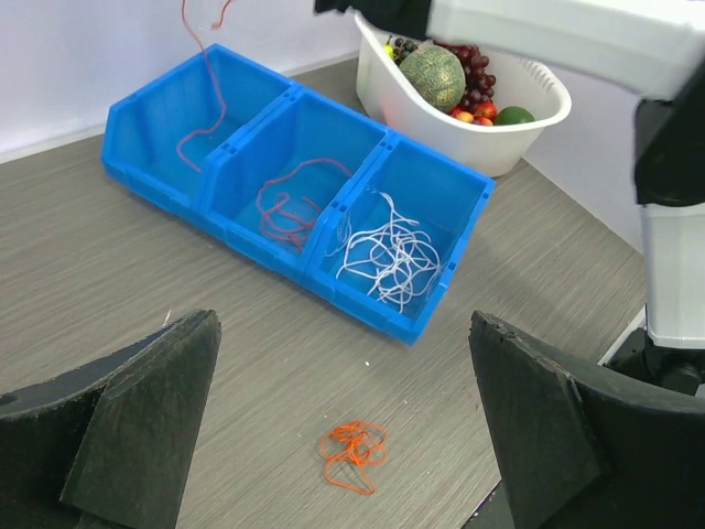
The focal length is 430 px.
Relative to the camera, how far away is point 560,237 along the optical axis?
0.707 metres

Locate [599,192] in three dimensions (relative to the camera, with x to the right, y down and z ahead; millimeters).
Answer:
(437, -132, 761)

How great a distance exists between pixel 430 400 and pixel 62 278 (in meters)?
0.453

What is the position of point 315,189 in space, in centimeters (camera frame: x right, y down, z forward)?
(-5.7, -11.7, 65.1)

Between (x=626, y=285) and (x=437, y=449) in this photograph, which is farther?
(x=626, y=285)

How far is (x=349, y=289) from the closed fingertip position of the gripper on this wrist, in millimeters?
355

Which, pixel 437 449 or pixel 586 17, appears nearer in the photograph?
pixel 586 17

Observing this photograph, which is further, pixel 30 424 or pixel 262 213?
pixel 262 213

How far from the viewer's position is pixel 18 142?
0.597 metres

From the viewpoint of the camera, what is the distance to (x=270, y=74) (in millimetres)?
612

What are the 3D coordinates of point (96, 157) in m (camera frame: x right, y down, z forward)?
(-0.364, -0.155, 0.607)

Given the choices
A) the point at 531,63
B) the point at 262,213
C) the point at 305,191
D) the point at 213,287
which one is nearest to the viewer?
the point at 213,287

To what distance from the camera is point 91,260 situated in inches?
20.40

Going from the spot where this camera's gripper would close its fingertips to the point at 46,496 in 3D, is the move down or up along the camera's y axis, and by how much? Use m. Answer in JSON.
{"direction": "down", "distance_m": 0.017}

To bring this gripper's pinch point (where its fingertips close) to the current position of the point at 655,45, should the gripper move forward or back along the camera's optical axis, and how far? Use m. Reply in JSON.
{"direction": "forward", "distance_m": 0.122}

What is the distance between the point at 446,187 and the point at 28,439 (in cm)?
59.0

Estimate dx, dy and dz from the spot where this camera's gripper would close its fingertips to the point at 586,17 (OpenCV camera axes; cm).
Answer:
(15.4, -18.0, 12.7)

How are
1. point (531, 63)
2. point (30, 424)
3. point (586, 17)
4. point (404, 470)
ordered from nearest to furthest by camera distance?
point (30, 424) < point (586, 17) < point (404, 470) < point (531, 63)

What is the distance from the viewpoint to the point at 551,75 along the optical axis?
2.295ft

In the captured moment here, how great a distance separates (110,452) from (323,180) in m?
0.608

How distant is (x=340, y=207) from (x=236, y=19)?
42.4 centimetres

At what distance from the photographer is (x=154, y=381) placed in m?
0.099

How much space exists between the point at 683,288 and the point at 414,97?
0.386 meters

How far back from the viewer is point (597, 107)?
71.2 centimetres

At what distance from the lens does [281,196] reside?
629 millimetres

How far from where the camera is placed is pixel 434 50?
0.721 m

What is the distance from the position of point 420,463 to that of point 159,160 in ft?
1.741
